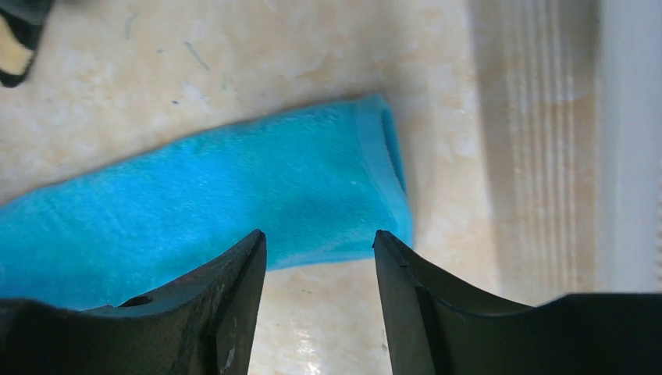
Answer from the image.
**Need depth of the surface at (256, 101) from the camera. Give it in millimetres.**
Approximately 229 mm.

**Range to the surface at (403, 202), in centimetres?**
Approximately 20.8 cm.

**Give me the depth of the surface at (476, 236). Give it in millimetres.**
Approximately 222 mm.

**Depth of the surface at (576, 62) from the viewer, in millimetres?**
Approximately 175 mm.

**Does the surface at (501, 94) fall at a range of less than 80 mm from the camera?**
Nope.

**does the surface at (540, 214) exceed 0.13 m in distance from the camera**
Yep.

